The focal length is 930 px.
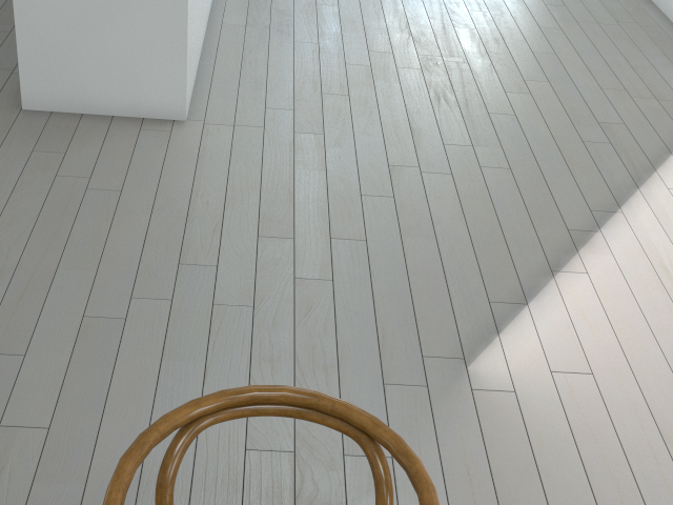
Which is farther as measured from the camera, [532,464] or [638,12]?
[638,12]

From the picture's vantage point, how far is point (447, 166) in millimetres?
3907

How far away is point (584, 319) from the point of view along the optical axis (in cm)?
312

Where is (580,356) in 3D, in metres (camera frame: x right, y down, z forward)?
(0.77, 0.32, 2.96)

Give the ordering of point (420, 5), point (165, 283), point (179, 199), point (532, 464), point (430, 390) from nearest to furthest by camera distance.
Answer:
1. point (532, 464)
2. point (430, 390)
3. point (165, 283)
4. point (179, 199)
5. point (420, 5)

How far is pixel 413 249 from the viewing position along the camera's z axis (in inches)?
132

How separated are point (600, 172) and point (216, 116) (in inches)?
66.2

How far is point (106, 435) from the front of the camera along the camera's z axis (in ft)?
8.14

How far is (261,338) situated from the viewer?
2874 mm

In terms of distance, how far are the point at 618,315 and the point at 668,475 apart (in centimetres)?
70

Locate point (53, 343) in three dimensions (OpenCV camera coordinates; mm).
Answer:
(-841, 269, 2755)

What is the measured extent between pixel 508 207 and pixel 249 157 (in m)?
1.06

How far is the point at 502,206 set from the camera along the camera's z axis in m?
3.68

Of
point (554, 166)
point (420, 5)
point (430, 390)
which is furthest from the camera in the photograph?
point (420, 5)

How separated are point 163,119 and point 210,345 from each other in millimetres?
1511

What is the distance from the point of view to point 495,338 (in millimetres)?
2993

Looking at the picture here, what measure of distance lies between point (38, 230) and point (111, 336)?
640 millimetres

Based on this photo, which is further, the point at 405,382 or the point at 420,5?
the point at 420,5

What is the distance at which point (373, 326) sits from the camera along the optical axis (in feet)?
9.77

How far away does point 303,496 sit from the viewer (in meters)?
2.39

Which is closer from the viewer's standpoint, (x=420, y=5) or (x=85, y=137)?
(x=85, y=137)

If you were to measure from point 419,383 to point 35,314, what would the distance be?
1.19 metres

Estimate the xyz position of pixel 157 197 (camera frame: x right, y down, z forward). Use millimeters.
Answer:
(-675, -208, 3482)
